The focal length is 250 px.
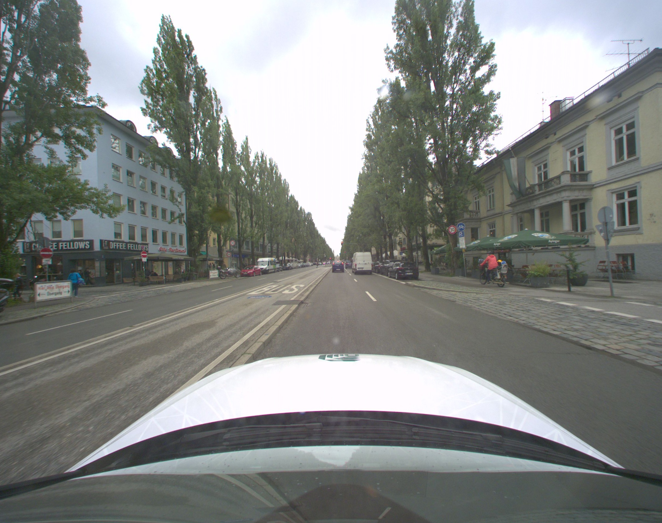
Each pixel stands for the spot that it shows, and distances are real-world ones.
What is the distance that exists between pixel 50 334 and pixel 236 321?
4.54 m

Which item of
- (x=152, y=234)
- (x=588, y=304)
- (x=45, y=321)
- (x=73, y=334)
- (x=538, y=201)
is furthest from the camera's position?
(x=152, y=234)

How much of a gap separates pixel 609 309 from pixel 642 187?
1236cm

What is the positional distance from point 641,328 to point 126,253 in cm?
3521

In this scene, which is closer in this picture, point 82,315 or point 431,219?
point 82,315

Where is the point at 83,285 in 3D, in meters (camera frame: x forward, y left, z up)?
(14.96, 15.20, -1.50)

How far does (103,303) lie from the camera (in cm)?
1173

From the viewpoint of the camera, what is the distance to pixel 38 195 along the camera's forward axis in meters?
10.8

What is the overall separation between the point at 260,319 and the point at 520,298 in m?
8.49

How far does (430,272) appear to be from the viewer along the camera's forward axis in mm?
25766

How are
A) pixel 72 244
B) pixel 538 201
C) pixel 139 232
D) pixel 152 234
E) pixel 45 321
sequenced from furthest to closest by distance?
pixel 152 234, pixel 139 232, pixel 72 244, pixel 538 201, pixel 45 321

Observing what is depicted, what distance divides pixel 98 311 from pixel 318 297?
847 centimetres

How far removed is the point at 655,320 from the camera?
5.26 meters

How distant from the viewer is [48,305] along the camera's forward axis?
11286 millimetres

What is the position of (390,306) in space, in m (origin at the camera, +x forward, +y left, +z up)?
(8.09, -1.79, -1.50)

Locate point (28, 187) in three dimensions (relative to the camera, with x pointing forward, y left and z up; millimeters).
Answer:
(11294, 14012, 3279)

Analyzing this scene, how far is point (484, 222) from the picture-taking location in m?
27.2

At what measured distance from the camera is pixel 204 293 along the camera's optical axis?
14.0m

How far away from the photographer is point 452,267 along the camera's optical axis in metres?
20.8

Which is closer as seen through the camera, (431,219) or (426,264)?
(431,219)

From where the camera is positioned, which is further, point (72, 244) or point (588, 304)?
point (72, 244)

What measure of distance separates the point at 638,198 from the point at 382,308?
1633 cm

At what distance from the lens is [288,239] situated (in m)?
70.6
